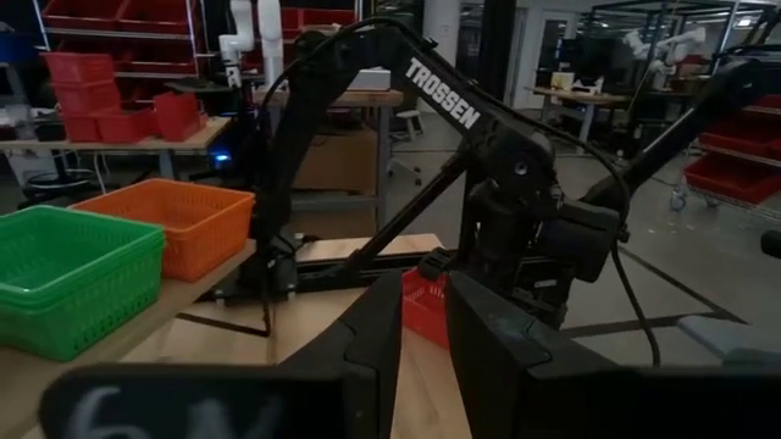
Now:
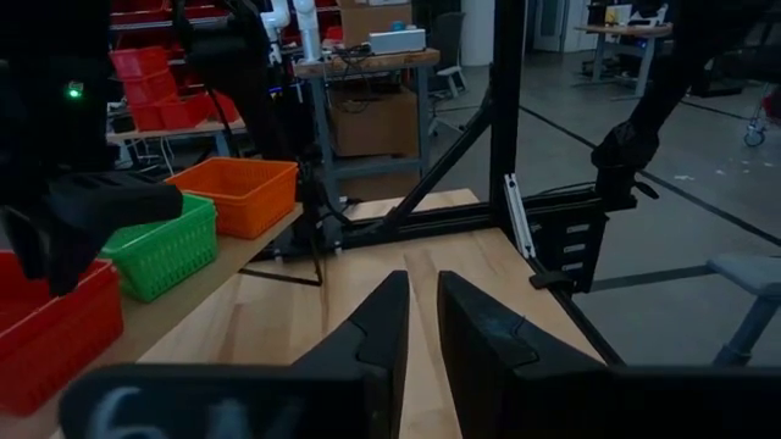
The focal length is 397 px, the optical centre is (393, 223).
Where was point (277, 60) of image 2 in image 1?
[236, 84]
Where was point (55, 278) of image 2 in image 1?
moved
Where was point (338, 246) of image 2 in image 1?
[292, 290]
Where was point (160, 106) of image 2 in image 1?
[99, 117]
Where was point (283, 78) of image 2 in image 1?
[241, 103]
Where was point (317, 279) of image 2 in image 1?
[265, 328]
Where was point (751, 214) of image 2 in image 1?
[678, 271]
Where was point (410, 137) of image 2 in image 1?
[368, 174]
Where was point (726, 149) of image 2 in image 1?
[655, 210]
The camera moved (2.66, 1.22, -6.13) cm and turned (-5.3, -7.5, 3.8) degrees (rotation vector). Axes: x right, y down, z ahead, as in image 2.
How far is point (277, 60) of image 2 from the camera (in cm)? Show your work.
In image 1: (236, 84)
Lens distortion: small
With the camera's turn undone = (236, 84) rotated by (5.3, 7.5, -3.8) degrees = (279, 58)
Shift in x = 279 - 277 = 2 px, too small to triangulate
Depth ≈ 222.8 cm
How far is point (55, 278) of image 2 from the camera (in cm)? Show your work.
In image 1: it moved, so can't triangulate
Depth ≈ 25.3 cm
